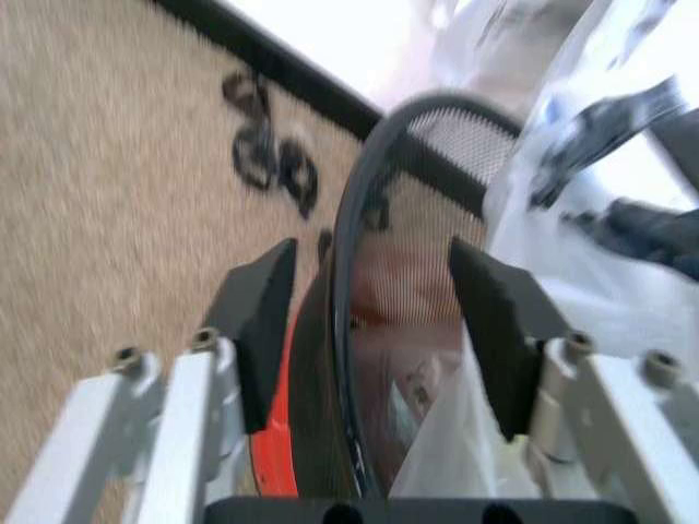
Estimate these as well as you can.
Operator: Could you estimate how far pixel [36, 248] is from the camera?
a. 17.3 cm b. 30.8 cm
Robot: b.
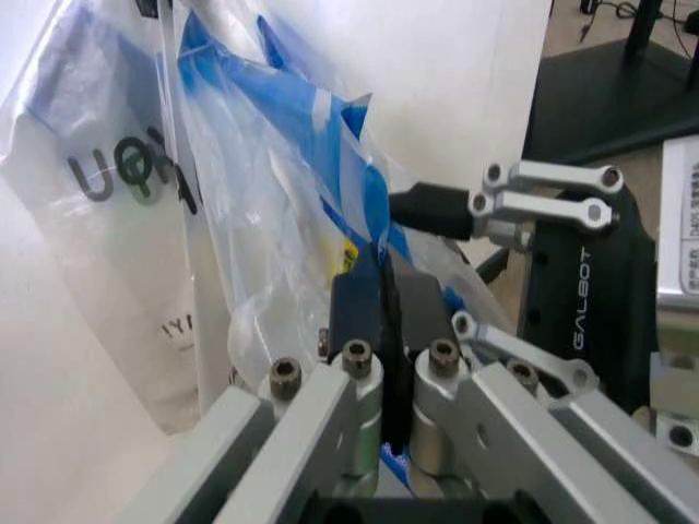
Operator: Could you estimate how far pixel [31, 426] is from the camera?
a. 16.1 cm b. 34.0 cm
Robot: b.
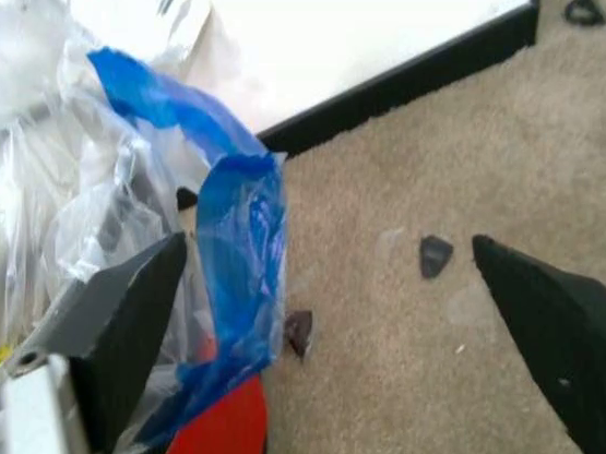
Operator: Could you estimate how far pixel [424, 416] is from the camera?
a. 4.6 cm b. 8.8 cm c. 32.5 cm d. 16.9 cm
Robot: c.
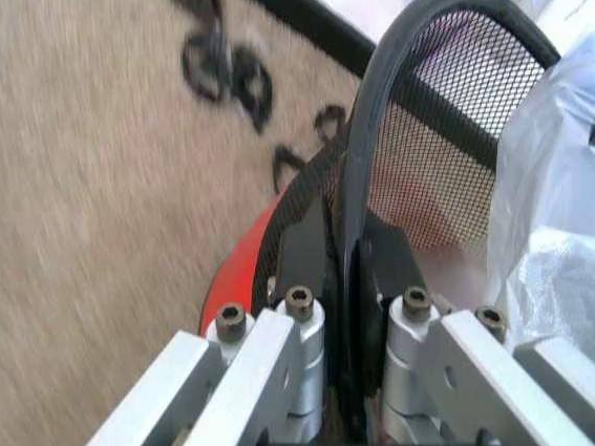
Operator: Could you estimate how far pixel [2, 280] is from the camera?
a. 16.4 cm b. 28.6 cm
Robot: b.
